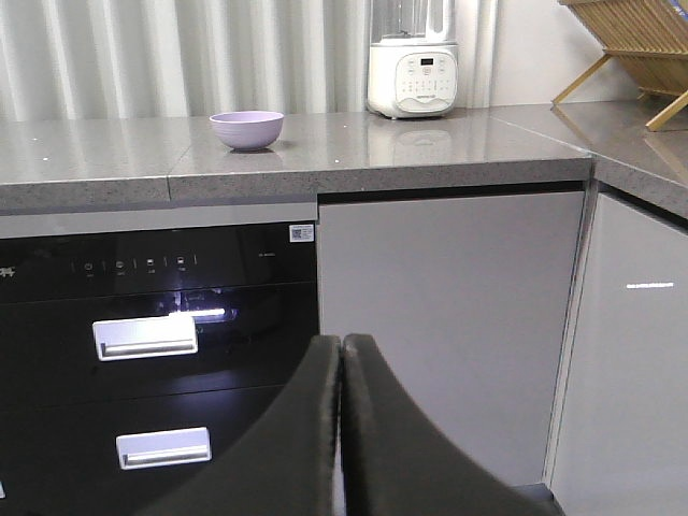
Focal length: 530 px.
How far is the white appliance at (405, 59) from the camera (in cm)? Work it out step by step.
Real size ≈ 19.6 cm
Endpoints: (369, 59), (457, 59)
Apparent size = 457 − 369 = 88 px
Depth = focal length × real size / apparent size = 530 × 19.6 / 88 = 118.0 cm
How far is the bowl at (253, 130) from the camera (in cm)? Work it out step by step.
Real size ≈ 11.5 cm
Endpoints: (214, 130), (280, 130)
Apparent size = 280 − 214 = 66 px
Depth = focal length × real size / apparent size = 530 × 11.5 / 66 = 92.3 cm
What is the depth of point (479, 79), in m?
1.374
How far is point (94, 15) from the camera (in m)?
1.321
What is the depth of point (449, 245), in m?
0.916
